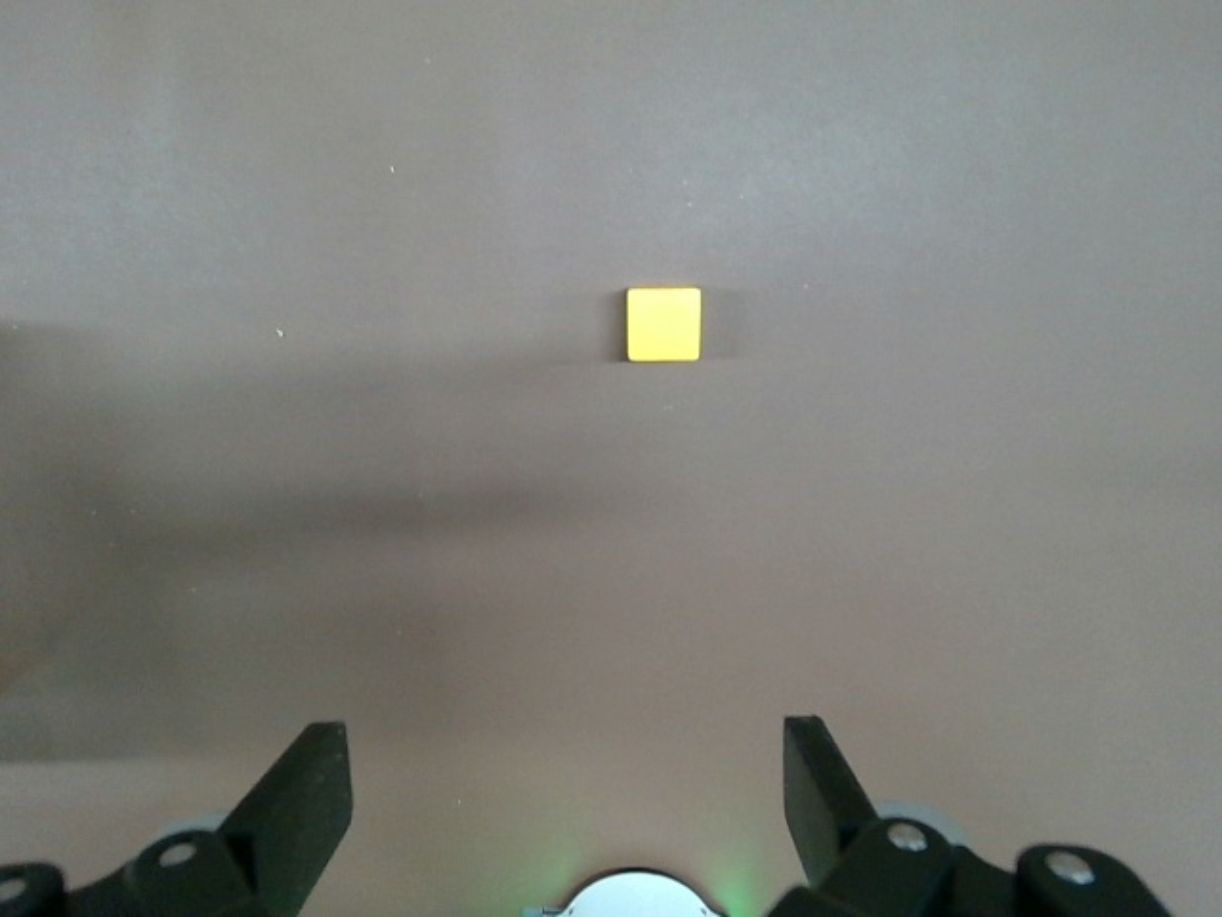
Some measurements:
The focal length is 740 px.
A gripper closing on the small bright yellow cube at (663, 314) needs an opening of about 5.1cm.
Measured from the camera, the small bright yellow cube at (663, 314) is 52.4cm away.
